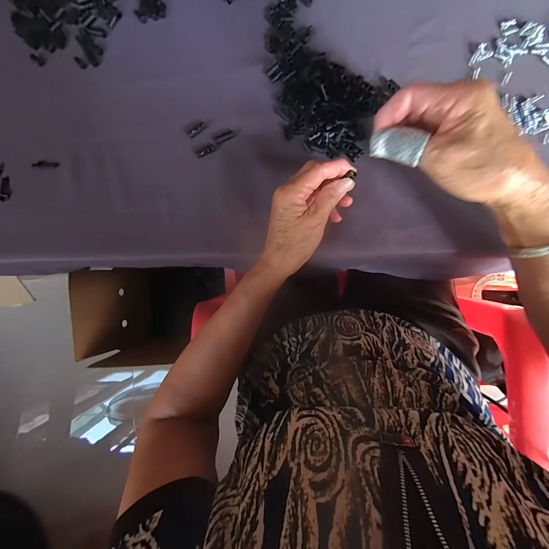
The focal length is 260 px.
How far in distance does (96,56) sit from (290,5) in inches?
10.63

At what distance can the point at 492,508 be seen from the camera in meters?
0.163

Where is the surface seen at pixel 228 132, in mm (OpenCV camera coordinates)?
(-59, -180, 329)

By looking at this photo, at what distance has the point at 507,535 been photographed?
0.494 ft

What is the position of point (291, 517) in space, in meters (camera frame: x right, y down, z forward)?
(0.011, 0.154, 0.165)

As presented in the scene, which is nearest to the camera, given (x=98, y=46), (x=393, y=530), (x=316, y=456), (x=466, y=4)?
(x=393, y=530)

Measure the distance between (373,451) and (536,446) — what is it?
26.0cm

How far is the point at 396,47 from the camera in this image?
1.014 ft

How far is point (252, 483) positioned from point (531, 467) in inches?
8.50

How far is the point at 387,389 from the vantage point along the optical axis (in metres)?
0.257

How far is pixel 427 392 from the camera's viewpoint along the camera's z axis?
25.5 centimetres

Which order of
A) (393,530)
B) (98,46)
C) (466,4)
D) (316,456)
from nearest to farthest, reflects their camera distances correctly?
(393,530) < (316,456) < (466,4) < (98,46)

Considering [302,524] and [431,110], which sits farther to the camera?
[431,110]

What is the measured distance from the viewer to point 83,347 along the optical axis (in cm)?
64.7

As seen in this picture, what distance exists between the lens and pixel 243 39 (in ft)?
1.092

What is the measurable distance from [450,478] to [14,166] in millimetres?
618

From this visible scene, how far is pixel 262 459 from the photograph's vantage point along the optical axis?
0.681 ft

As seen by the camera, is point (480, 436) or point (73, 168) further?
point (73, 168)

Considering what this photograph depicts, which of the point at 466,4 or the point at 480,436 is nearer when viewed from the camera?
the point at 480,436

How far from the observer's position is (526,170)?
0.615 feet

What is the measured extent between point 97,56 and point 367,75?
363mm

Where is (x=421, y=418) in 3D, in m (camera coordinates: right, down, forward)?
(0.128, 0.126, 0.228)

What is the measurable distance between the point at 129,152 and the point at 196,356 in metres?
0.278
